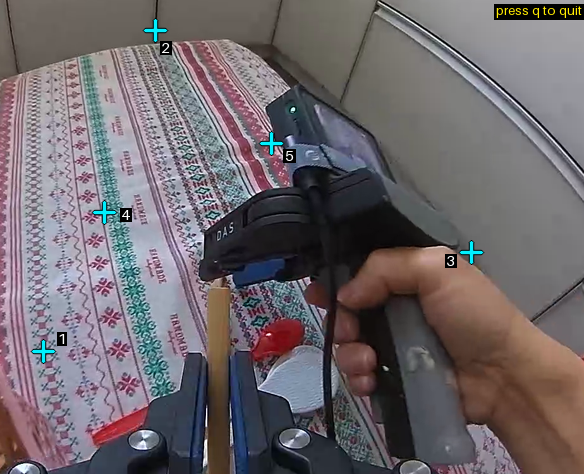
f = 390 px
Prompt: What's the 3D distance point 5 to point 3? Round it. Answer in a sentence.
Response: The distance separating point 5 and point 3 is roughly 57 cm.

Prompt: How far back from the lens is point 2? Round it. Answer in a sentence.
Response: Looking through the camera, point 2 is about 96 cm away.

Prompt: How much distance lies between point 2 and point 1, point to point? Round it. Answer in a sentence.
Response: A string stretched from point 2 to point 1 would measure 101 cm.

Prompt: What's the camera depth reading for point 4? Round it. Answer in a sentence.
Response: The z-distance from the camera to point 4 is 35 cm.

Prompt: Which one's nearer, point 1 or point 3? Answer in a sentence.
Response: Depth-wise, of point 1 and point 3, the nearer is point 1.

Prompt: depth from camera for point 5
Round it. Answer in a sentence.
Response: Point 5 is at a depth of 47 cm.

